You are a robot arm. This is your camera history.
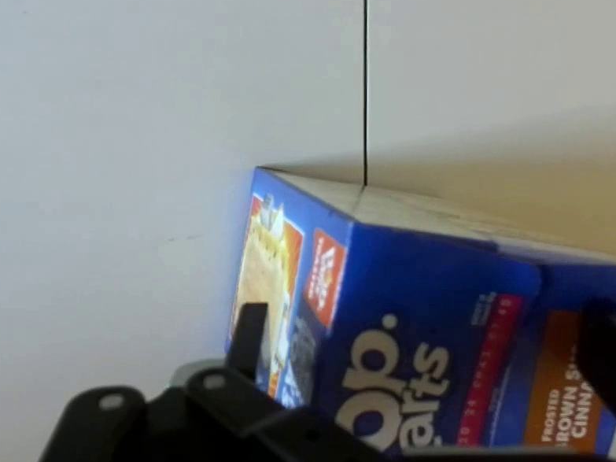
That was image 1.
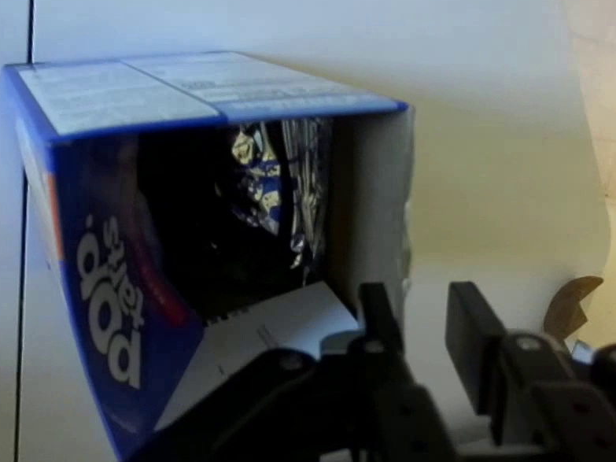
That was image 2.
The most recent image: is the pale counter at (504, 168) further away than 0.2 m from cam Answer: Yes
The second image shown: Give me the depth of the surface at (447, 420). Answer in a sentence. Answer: Seen from the camera, the surface at (447, 420) lies at a depth of 0.460 m.
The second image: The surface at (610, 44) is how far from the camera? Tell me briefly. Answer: The surface at (610, 44) sits 1.217 m from the camera.
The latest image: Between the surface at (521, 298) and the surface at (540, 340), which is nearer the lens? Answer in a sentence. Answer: Comparing the surface at (540, 340) with the surface at (521, 298), the nearer to the camera is the surface at (540, 340).
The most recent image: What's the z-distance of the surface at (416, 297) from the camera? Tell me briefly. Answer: The surface at (416, 297) sits 0.386 m from the camera.
